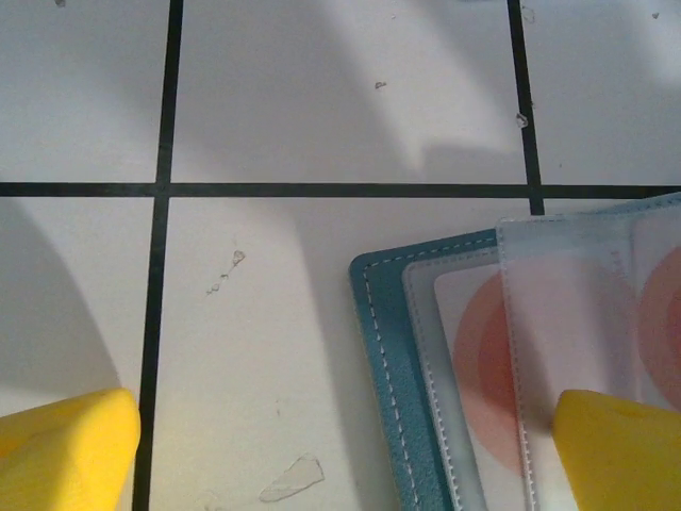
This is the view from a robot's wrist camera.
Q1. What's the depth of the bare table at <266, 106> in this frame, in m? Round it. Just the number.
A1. 0.12

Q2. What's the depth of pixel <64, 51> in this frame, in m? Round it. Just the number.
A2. 0.12

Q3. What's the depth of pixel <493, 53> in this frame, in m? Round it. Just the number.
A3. 0.12

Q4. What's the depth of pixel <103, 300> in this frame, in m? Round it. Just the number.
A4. 0.10

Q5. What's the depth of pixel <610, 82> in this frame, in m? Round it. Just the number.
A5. 0.12

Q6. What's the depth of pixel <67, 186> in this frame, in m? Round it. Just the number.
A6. 0.11

